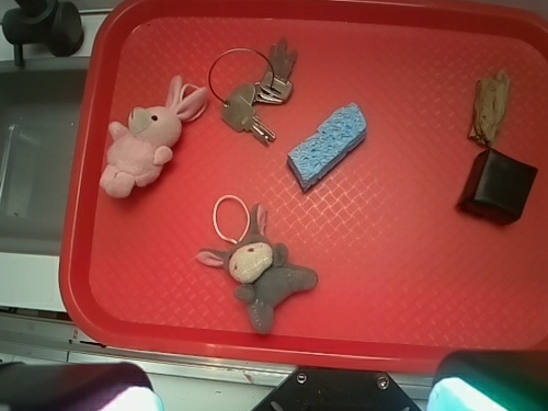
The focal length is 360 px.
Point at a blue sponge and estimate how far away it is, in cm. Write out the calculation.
Position in the image: (328, 145)
Edges: (294, 175), (362, 114)
Size in the image = √((362 - 294)² + (175 - 114)²) = 91 px
True size ≈ 7.1 cm
Distance = focal length · true size / size in the image = 360 · 7.1 / 91 = 28.1 cm
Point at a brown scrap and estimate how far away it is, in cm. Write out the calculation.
Position in the image: (490, 105)
Edges: (474, 105), (505, 110)
Size in the image = √((505 - 474)² + (110 - 105)²) = 31 px
True size ≈ 2.5 cm
Distance = focal length · true size / size in the image = 360 · 2.5 / 31 = 29.0 cm
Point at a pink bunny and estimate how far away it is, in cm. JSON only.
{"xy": [145, 140], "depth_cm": 27.3}
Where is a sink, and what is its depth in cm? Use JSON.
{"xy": [4, 173], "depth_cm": 32.1}
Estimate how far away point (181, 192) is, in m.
0.300
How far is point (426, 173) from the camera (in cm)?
29.6
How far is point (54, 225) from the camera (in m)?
0.312
